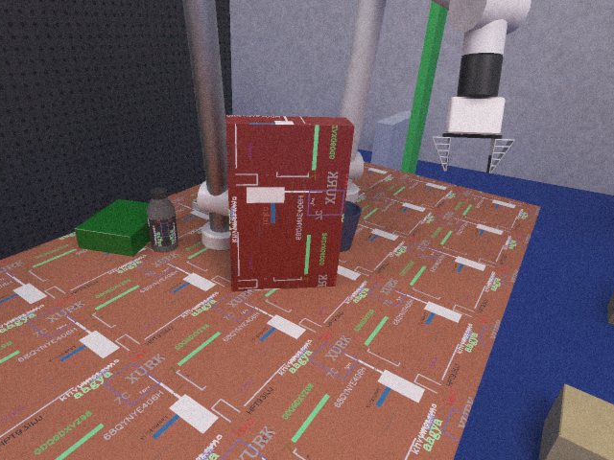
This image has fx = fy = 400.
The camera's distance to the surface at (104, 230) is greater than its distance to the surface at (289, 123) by 19.2 centimeters.
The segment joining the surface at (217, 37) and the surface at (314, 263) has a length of 40.2 centimeters.
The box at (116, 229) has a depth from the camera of 78.8 centimeters.
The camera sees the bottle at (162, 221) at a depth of 77.6 centimeters.
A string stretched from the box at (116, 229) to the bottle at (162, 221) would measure 9.6 centimeters.
